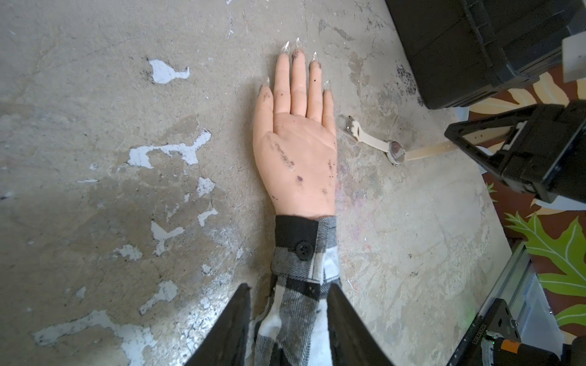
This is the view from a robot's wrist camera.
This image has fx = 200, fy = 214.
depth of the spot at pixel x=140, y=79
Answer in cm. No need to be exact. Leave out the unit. 16
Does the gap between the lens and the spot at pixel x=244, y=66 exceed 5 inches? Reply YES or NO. YES.
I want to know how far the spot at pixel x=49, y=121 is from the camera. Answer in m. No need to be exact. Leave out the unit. 0.13
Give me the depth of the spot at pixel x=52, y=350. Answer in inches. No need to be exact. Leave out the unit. 4
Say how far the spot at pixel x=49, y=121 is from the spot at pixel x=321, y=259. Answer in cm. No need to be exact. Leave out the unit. 20
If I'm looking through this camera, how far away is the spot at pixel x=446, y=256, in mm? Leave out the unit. 311
